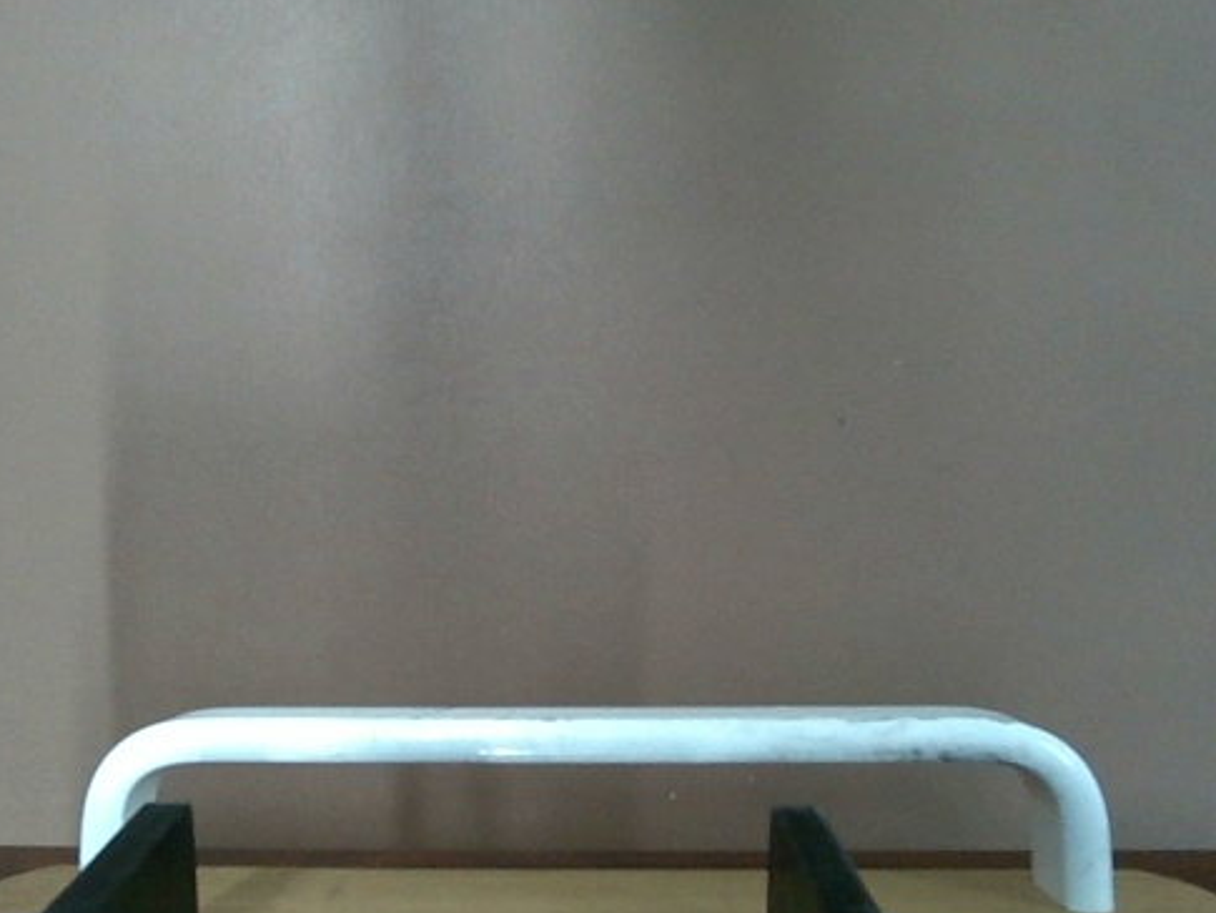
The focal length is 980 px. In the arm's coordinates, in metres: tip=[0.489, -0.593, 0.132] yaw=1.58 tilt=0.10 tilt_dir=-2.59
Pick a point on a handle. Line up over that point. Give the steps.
Handle: pixel (587, 736)
Where the gripper would land: (485, 854)
Gap right in the image ≈ 0.018 m
Gap up in the image ≈ 0.022 m
Image right, in the arm's axes = (cos(yaw), sin(yaw)) = (cos(1.58), sin(1.58)) = (-0.009, 1.000)
Image up, in the arm's axes = (-sin(yaw), cos(yaw)) = (-1.000, -0.009)
Move = gap right · image right + gap up · image up = 0.018 · (-0.009, 1.000) + 0.022 · (-1.000, -0.009) = (-0.022, 0.018) m
Target = tip + move = (0.489, -0.593) + (-0.022, 0.018) = (0.467, -0.575) m
Distance to move = √((-0.022)² + 0.018²) = 0.028 m
Lined up to begin with (within 0.02 m)? 0.028 ≥ 0.02, so no
